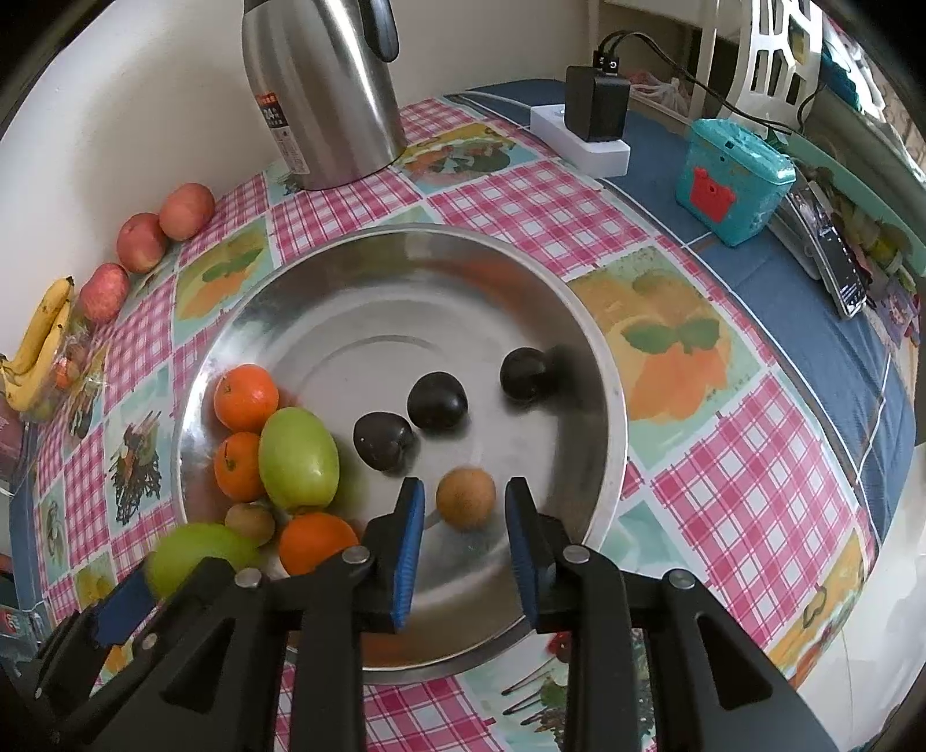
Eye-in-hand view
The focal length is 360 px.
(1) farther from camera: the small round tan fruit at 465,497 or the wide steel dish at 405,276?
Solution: the wide steel dish
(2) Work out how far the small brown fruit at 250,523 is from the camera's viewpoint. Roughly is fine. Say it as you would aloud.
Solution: six inches
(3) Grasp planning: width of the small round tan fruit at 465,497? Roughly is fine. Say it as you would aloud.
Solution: one inch
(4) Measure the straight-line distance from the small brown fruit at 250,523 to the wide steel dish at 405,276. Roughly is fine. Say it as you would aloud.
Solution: seven inches
